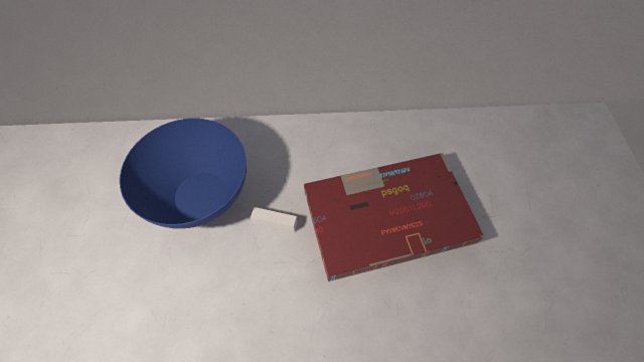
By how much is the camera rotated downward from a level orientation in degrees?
61 deg
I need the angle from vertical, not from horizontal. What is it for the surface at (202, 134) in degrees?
22 deg
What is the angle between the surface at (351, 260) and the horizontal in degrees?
0 deg
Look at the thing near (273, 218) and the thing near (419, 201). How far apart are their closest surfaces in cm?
2.3 centimeters
